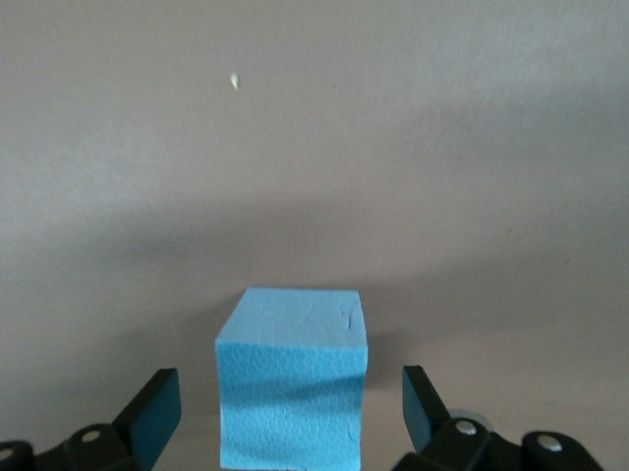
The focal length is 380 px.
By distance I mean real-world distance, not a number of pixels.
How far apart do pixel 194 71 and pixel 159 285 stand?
0.110 meters

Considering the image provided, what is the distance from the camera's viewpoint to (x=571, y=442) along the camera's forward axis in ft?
0.312

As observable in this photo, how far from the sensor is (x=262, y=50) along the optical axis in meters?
0.174

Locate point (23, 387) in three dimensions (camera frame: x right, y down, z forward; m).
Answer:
(-0.172, 0.088, 0.221)

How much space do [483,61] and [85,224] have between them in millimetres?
211

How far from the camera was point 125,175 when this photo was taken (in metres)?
0.190

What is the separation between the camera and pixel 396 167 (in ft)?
0.600

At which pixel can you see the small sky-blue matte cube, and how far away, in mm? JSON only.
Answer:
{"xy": [292, 388], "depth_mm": 143}

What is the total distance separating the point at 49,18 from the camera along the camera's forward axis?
0.175 m

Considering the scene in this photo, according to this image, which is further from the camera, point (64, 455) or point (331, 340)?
point (331, 340)

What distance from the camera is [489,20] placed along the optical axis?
6.55 inches

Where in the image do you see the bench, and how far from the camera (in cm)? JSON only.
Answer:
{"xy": [314, 147], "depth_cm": 18.3}

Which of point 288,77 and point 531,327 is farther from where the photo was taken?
point 531,327

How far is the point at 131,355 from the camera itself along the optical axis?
21.3cm

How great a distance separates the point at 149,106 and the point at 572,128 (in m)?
0.200

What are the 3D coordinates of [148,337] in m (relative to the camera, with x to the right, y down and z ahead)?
(-0.093, 0.056, 0.210)

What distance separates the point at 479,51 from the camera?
170mm

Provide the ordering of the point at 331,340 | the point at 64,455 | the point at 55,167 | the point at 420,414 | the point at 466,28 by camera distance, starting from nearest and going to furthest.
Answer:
the point at 64,455 → the point at 420,414 → the point at 331,340 → the point at 466,28 → the point at 55,167
